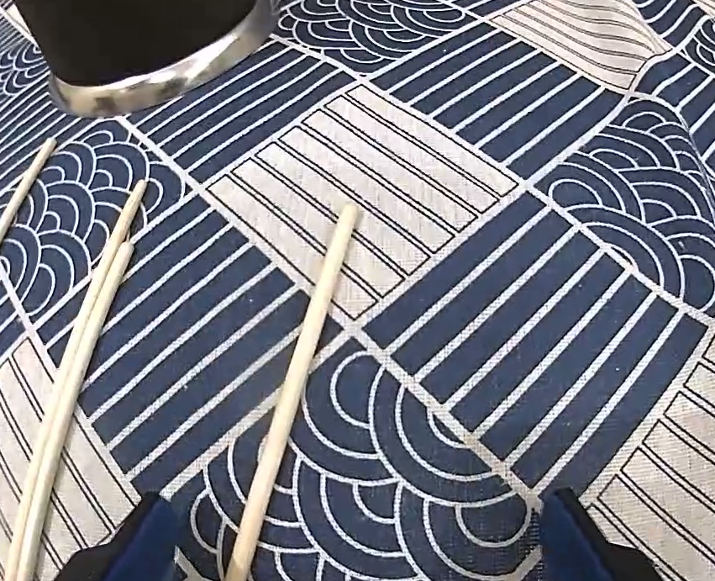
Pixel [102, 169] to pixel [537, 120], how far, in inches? 6.4 in
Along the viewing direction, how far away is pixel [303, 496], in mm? 118 mm
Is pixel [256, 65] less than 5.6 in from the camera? no
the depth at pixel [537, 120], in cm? 17.5 cm
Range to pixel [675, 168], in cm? 16.1 cm
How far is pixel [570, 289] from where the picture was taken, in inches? 5.5 in
